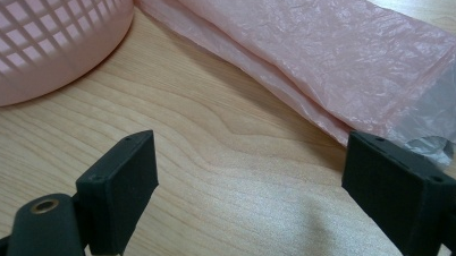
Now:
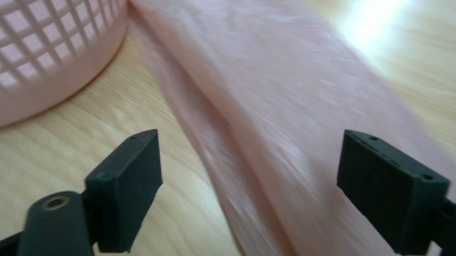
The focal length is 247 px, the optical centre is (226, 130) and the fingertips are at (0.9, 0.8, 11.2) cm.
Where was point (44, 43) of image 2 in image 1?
[43, 31]
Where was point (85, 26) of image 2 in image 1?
[79, 19]
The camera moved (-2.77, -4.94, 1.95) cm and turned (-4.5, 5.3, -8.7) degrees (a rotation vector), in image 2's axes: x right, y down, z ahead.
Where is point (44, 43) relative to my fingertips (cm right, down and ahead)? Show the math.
Same point in image 1: (43, 31)
Lens distortion: small
With the camera's turn undone = (43, 31) rotated by (4.5, -5.3, 8.7) degrees = (17, -33)
Disparity in y = -33 - 43 = -76 px
Pixels from centre = -33 - 130 = -163 px
Depth = (focal length · move down - pixels from centre · move ahead) / disparity = (247 · (-4.94) - (-163) · 1.95) / (-76) = (-1220.18 - (-317.85)) / (-76) = -902.33 / (-76) = 11.9 cm
Right of the camera ≈ -8.9 cm
Down from the camera ≈ -4.3 cm
From the fingertips = (right, down, depth) - fingertips = (-8.9, -4.3, 11.9) - (0.9, 0.8, 11.2) = (-9.8, -5.1, 0.7) cm
Is that point where the fingertips would close? no
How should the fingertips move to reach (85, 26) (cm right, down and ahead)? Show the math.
Same point in image 1: (79, 19)
Lens distortion: small
With the camera's turn undone = (79, 19) rotated by (4.5, -5.3, 8.7) degrees = (61, -38)
Disparity in y = -38 - 26 = -64 px
Pixels from centre = -38 - 130 = -168 px
Depth = (focal length · move down - pixels from centre · move ahead) / disparity = (247 · (-4.94) - (-168) · 1.95) / (-64) = (-1220.18 - (-327.6)) / (-64) = -892.58 / (-64) = 13.9 cm
Right of the camera = (x - centre x) · depth / focal length = (85 - 226) · 13.9 / 247 = -7.9 cm
Down from the camera = (y - centre y) · depth / focal length = (26 - 130) · 13.9 / 247 = -5.9 cm
From the fingertips = (right, down, depth) - fingertips = (-7.9, -5.9, 13.9) - (0.9, 0.8, 11.2) = (-8.8, -6.7, 2.7) cm
Is that point where the fingertips would close? no
